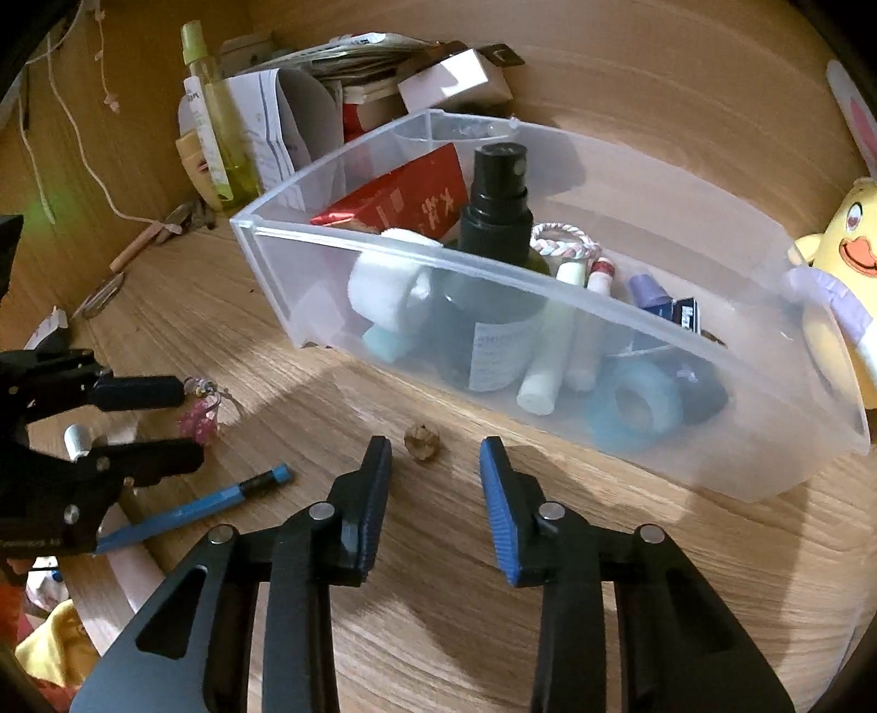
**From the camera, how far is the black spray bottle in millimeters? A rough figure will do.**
85 millimetres, roughly.

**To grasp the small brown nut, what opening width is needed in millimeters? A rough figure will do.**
Looks like 14 millimetres.

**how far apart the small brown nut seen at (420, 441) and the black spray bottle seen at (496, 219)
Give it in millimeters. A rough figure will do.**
It comes to 86 millimetres.

